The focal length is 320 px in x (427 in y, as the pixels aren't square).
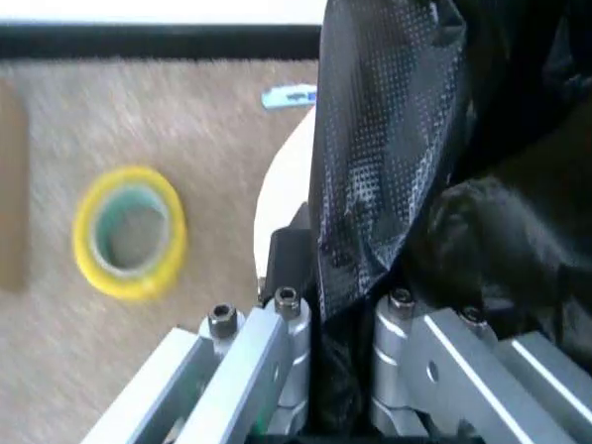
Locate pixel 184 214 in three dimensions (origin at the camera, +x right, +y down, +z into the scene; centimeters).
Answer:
(-15.5, -0.8, 44.8)

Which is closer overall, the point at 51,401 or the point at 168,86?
the point at 51,401

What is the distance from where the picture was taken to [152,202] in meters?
0.429

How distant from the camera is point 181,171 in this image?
46.2 centimetres

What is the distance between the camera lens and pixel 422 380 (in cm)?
8.2

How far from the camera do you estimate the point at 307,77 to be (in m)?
0.524

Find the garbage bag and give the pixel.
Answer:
(388, 152)

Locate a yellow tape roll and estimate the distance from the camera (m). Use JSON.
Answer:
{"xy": [130, 232], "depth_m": 0.425}

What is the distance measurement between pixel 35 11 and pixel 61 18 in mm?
28

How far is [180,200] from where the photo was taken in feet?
1.482

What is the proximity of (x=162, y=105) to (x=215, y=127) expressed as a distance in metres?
0.082

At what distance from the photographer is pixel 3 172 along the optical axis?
0.375 m

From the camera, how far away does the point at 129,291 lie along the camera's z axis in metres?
0.383

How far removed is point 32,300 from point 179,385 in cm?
42.8

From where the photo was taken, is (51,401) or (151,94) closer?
(51,401)

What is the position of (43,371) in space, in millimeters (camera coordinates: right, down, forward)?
(-288, 127, 362)

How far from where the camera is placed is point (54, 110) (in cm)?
44.3

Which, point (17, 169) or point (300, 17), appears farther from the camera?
point (300, 17)

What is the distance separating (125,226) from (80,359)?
0.130m
